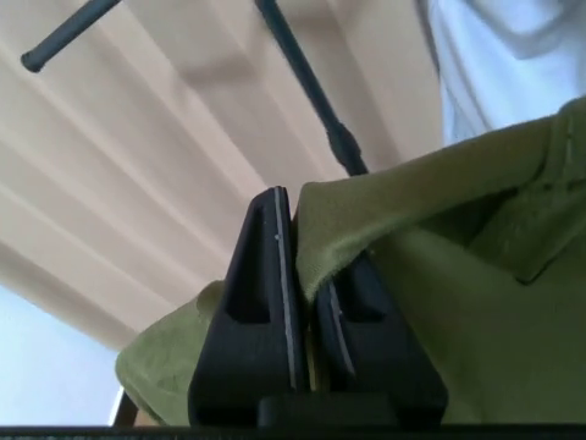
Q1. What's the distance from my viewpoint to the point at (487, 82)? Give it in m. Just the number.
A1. 0.59

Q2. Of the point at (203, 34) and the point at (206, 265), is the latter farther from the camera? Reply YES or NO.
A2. YES

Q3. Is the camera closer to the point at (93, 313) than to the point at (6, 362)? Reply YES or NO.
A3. NO

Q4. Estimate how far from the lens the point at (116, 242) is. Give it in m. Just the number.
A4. 1.17

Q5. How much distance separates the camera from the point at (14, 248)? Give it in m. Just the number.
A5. 1.23

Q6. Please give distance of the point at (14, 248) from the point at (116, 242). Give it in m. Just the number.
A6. 0.38

